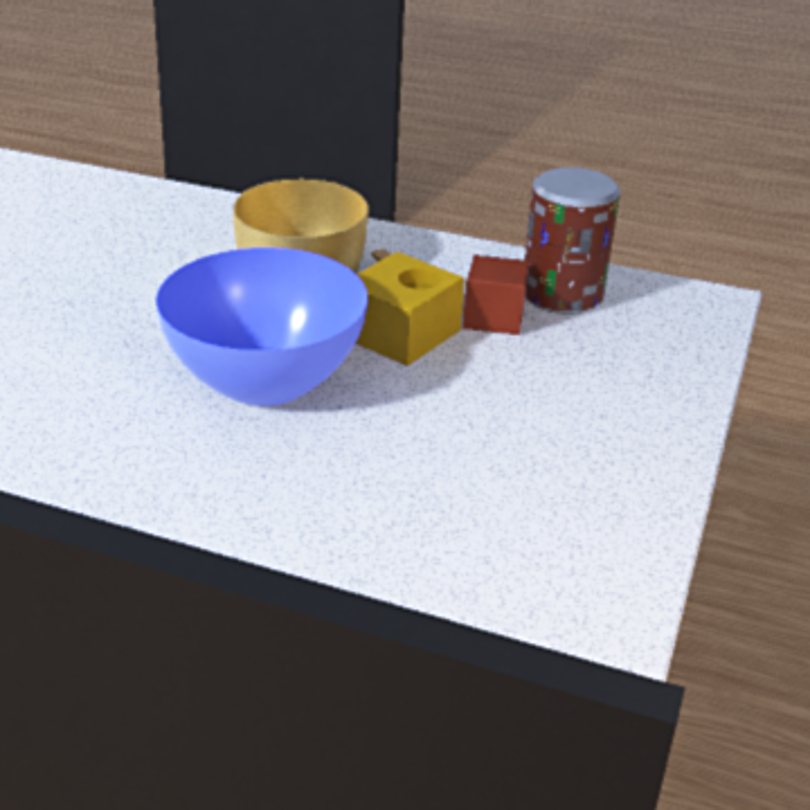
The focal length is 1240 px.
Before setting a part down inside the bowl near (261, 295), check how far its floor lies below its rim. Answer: 7.2 centimeters
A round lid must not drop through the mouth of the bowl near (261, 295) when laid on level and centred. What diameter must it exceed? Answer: 16.0 centimeters
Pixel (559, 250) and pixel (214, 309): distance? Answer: 29.6 centimeters
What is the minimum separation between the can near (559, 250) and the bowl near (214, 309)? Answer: 18.1 centimeters
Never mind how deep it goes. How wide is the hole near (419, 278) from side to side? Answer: 3.6 centimeters
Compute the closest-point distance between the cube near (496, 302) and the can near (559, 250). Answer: 0.7 centimeters
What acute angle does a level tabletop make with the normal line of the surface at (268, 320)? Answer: 39 deg
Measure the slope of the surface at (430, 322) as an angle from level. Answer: 90 deg
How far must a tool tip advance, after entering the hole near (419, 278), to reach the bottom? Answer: 1.4 centimeters
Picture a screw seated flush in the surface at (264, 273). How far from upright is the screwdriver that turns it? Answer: 73 deg
